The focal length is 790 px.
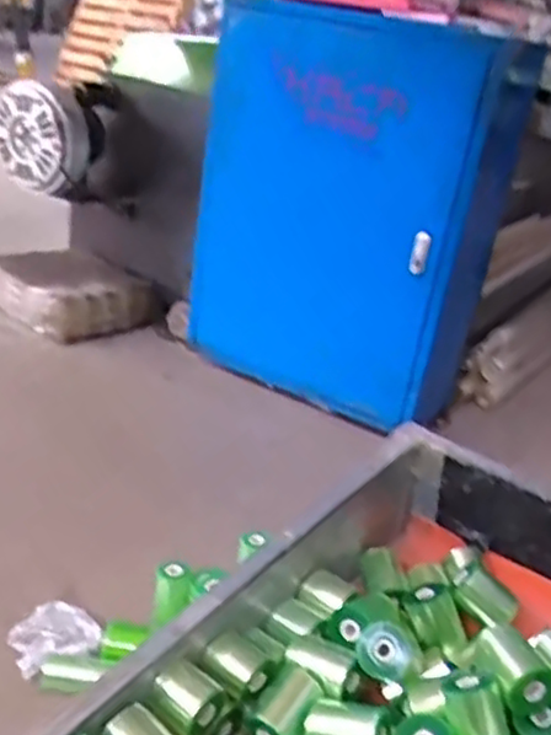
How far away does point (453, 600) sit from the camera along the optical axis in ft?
3.529

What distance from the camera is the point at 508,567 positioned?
1.184m

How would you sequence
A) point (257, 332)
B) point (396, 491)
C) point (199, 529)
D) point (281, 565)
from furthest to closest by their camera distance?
point (257, 332)
point (199, 529)
point (396, 491)
point (281, 565)

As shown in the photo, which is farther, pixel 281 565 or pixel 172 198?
pixel 172 198

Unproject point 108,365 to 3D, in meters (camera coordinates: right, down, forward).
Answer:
(-0.408, -0.004, 1.930)

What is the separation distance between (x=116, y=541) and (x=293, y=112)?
3.034 ft

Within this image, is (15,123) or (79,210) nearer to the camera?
(15,123)

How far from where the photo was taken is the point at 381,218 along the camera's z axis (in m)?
1.624

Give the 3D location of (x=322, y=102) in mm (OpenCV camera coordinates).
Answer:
(95, -528, 1607)

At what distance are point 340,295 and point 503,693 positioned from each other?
1041mm

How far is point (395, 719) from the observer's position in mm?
917

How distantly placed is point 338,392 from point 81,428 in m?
0.596

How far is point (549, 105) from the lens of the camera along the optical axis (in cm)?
158.9

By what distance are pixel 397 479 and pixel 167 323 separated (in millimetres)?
1120

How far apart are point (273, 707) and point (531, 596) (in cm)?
46.5

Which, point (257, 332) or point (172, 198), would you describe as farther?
point (172, 198)

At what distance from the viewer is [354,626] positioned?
3.264 feet

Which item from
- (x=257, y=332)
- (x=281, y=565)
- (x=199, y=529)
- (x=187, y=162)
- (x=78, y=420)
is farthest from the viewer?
(x=187, y=162)

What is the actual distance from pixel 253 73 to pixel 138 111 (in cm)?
57.6

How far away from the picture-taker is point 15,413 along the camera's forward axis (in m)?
1.609

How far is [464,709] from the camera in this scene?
0.853m

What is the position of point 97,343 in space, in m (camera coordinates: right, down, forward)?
(-0.460, -0.061, 2.047)

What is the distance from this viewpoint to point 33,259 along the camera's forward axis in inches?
89.16
